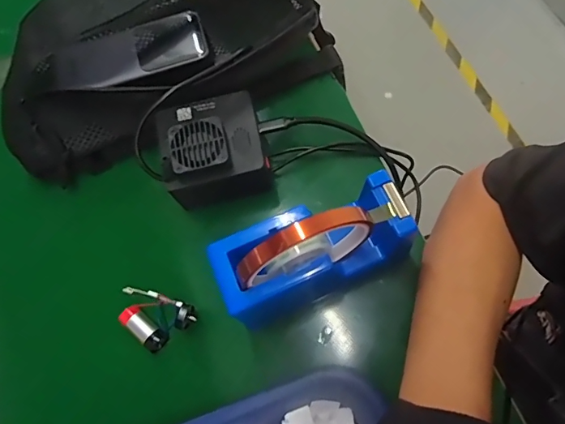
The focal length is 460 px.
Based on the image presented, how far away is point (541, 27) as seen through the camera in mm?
1272

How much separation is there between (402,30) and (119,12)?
3.645 ft

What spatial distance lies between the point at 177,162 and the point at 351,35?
43.97 inches

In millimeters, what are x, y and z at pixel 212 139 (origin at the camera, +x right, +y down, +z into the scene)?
(-50, -54, 344)

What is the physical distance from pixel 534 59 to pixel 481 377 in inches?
52.28

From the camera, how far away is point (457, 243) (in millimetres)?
296

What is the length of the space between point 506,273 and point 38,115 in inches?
14.08

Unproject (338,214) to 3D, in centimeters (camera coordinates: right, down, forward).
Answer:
(3.3, 0.1, 26.6)

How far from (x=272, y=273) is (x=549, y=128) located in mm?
1265

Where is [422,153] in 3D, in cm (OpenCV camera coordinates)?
(35.5, -14.8, 112.4)

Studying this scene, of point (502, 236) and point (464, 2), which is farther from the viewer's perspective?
point (464, 2)

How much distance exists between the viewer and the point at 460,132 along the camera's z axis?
114.6 cm

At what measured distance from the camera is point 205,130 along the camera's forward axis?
0.35m

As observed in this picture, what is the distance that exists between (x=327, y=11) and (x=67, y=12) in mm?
1099

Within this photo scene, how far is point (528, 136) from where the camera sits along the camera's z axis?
1272 millimetres

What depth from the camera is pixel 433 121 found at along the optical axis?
1.17 meters

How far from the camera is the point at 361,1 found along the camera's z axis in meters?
1.36

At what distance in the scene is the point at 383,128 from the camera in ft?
3.84

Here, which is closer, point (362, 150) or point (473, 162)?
point (362, 150)

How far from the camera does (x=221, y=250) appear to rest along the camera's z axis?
0.949 feet

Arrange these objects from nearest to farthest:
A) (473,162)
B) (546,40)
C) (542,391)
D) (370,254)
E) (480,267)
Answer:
(480,267)
(370,254)
(542,391)
(473,162)
(546,40)

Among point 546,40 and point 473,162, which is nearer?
point 473,162

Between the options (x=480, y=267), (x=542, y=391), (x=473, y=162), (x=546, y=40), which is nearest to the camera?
(x=480, y=267)
